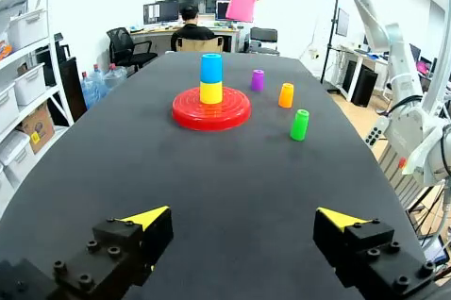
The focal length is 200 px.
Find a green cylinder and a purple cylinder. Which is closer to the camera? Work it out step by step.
Green cylinder: at (301, 120), depth ~ 34.5 cm
Purple cylinder: at (257, 75), depth ~ 52.3 cm
Depths: 34.5 < 52.3
Answer: green cylinder
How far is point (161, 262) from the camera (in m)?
0.17
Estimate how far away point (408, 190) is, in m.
0.43
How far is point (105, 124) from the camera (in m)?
0.36
